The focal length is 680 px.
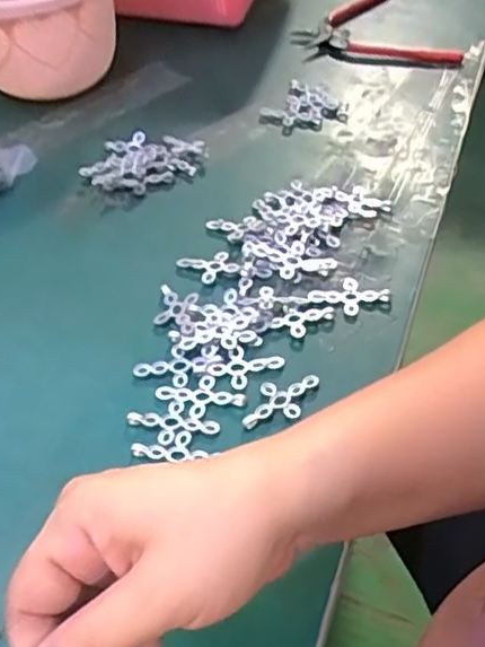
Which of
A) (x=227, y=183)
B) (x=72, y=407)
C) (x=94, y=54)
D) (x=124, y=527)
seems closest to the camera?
(x=124, y=527)

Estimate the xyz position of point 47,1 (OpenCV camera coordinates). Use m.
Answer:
(-0.128, -0.213, 0.515)

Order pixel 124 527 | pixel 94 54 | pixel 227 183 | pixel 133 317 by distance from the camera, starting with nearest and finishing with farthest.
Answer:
pixel 124 527 → pixel 133 317 → pixel 227 183 → pixel 94 54

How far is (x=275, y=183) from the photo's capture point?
505 millimetres

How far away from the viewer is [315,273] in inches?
17.18

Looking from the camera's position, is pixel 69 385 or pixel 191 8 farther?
pixel 191 8

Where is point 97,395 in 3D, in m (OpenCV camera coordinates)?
(-0.079, 0.041, 0.386)

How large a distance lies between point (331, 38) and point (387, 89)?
0.279 feet

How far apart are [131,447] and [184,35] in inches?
17.17

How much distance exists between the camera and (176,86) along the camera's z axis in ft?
1.957

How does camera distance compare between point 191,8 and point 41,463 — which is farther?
point 191,8

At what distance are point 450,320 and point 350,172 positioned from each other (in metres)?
0.922

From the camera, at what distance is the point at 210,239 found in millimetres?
470

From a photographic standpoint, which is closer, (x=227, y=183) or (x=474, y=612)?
(x=474, y=612)

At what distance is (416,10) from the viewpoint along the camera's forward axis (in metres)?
0.682

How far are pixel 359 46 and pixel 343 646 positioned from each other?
0.744 m

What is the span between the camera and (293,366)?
15.27 inches

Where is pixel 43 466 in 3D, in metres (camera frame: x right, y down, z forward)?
(-0.102, 0.075, 0.359)

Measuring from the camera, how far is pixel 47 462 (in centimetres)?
36.0

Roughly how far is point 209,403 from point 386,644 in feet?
2.392

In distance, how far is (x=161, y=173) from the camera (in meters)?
0.517

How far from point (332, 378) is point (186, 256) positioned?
138 mm

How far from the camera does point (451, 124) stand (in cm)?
53.9
